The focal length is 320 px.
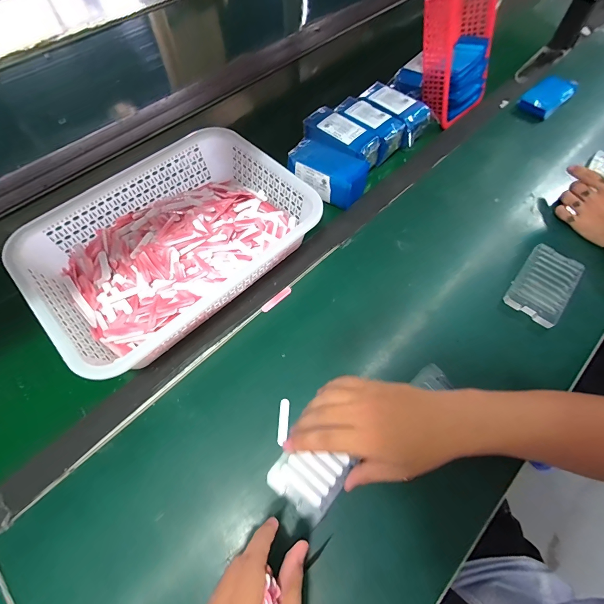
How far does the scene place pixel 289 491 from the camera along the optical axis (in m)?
0.325

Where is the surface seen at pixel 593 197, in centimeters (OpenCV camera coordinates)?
(45.2, -16.3, 49.5)

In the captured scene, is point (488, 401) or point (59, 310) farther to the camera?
point (59, 310)

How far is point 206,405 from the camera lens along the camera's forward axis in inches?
15.39

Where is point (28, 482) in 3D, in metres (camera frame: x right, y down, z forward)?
(-0.297, 0.196, 0.347)

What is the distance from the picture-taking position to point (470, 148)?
1.992 ft

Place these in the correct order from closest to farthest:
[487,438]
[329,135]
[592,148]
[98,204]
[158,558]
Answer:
[487,438] < [158,558] < [98,204] < [329,135] < [592,148]

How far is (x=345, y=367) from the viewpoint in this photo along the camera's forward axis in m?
0.409

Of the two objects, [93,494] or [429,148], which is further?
[429,148]

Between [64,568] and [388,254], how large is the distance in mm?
528

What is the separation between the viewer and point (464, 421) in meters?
0.288

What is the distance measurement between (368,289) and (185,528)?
0.358 metres

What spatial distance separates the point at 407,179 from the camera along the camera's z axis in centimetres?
56.9

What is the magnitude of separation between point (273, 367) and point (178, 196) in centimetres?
32.3

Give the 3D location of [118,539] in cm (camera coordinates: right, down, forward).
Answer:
(-19.0, 24.5, 33.0)

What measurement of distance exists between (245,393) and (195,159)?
38.5 cm

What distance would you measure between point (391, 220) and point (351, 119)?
0.199 m

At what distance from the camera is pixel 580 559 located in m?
0.891

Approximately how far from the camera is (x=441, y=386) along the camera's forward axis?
38.6 centimetres

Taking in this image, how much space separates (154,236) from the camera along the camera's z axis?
474mm

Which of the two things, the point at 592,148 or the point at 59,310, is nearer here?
the point at 59,310

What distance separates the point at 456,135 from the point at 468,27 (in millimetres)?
200

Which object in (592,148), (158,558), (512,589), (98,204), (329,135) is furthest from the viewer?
(592,148)
